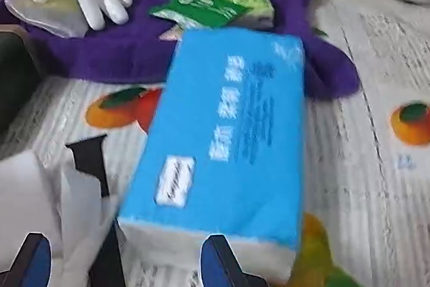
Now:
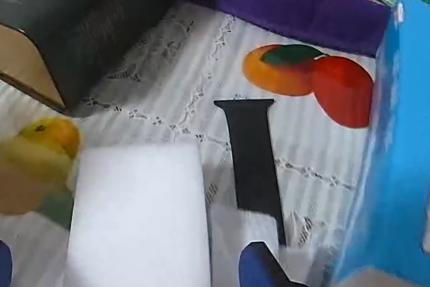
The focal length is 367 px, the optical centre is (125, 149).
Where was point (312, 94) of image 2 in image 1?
[135, 122]
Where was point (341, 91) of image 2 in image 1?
hidden
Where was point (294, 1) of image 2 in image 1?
[115, 59]
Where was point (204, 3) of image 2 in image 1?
[61, 74]
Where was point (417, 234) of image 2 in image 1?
[152, 193]
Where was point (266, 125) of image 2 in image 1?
[101, 153]
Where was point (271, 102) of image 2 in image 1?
[104, 136]
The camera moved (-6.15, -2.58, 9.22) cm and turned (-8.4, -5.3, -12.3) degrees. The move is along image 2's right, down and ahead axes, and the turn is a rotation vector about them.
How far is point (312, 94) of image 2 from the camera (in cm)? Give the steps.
In image 1: (135, 122)
Lens distortion: too large to triangulate
Depth ~ 18.4 cm
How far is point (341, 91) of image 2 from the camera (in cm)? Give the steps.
In image 1: hidden, so can't triangulate
Depth ~ 18.1 cm
